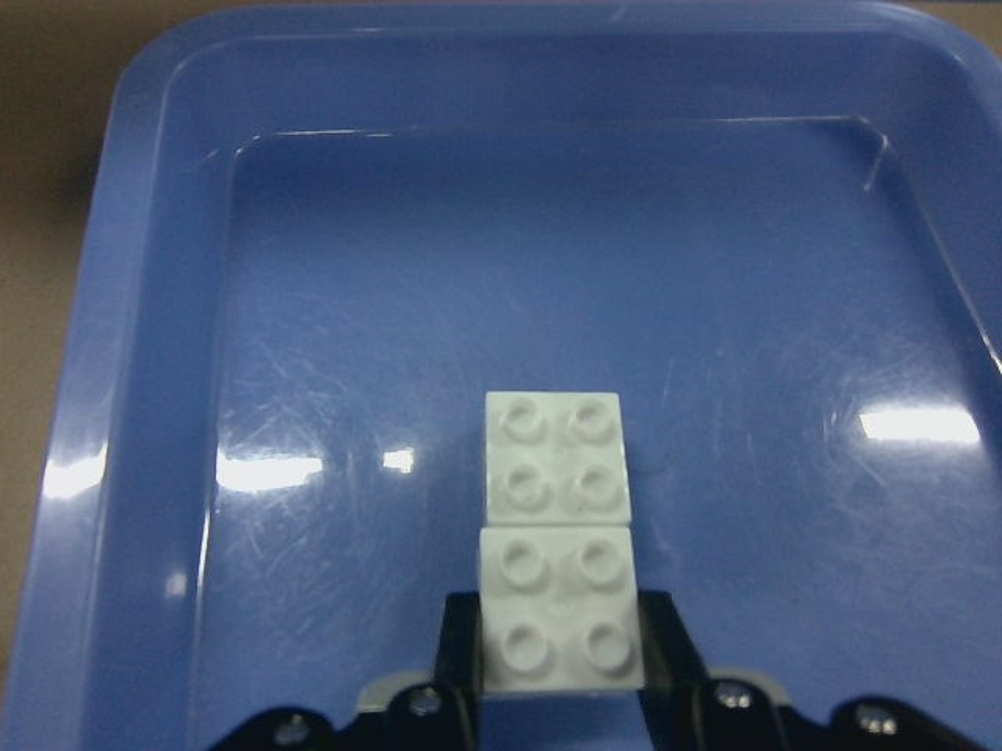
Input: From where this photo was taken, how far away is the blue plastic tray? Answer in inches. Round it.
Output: roughly 8 inches
